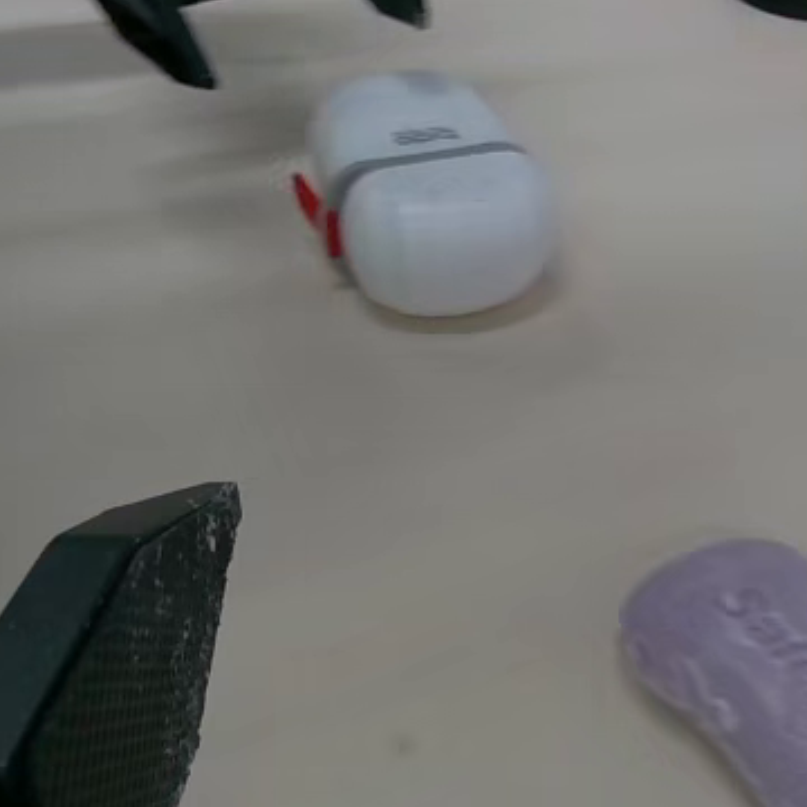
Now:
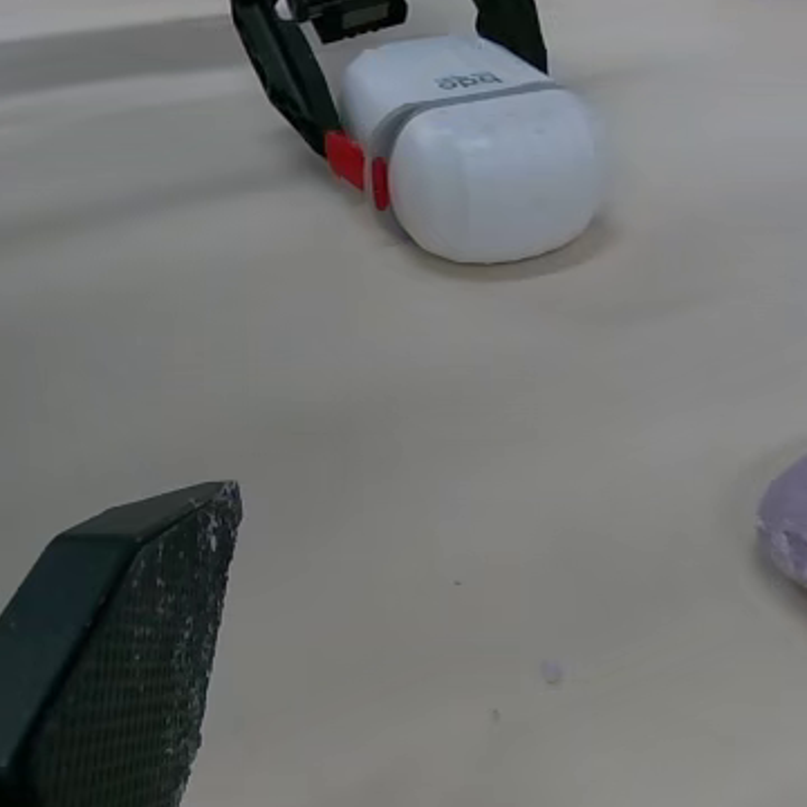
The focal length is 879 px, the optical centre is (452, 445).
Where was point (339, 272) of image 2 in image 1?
[289, 314]
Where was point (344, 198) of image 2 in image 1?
[304, 236]
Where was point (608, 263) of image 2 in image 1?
[549, 323]
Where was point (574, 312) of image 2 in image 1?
[505, 375]
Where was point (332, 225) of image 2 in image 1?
[292, 262]
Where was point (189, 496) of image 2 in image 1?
on the gripper
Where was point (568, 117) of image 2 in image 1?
[518, 179]
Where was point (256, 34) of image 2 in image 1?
moved
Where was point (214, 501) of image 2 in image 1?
on the gripper
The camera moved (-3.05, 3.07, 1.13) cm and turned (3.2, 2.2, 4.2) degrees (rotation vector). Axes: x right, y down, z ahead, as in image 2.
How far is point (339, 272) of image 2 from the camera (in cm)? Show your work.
Same point in image 1: (289, 314)
Lens distortion: small
Corrected for the turn = (289, 314) rotated by (-3.2, -2.2, -4.2) degrees = (248, 376)
Parallax in y = 376 − 272 = 104 px
Pixels from centre = 376 − 445 = -69 px
Depth = (focal length × move down − pixels from centre × move ahead) ÷ parallax = (879 × 3.07 − (-69) × 1.13) ÷ 104 = (2698.53 − (-77.97)) ÷ 104 = 2776.5 ÷ 104 = 26.7 cm
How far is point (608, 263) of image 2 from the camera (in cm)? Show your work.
Same point in image 1: (549, 323)
Lens distortion: small
Corrected for the turn = (549, 323) rotated by (-3.2, -2.2, -4.2) degrees = (507, 368)
Parallax in y = 368 − 263 = 105 px
Pixels from centre = 368 − 445 = -77 px
Depth = (focal length × move down − pixels from centre × move ahead) ÷ parallax = (879 × 3.07 − (-77) × 1.13) ÷ 105 = (2698.53 − (-87.01)) ÷ 105 = 2785.54 ÷ 105 = 26.5 cm
